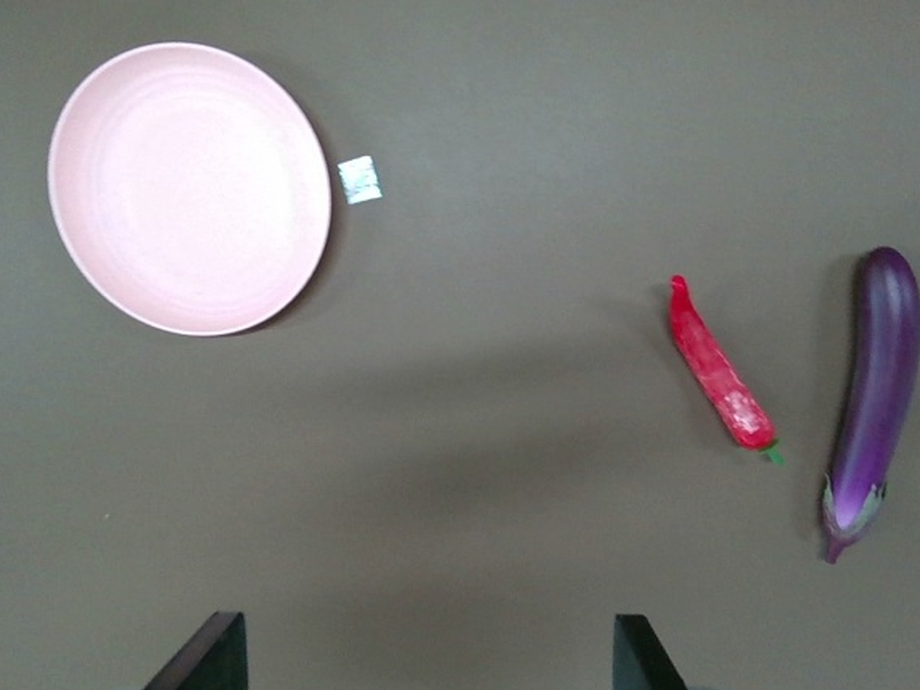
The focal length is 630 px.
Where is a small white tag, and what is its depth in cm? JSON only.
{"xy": [361, 179], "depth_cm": 45.7}
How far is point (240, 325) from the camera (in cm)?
46.1
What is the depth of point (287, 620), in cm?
53.9
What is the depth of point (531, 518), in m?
0.52
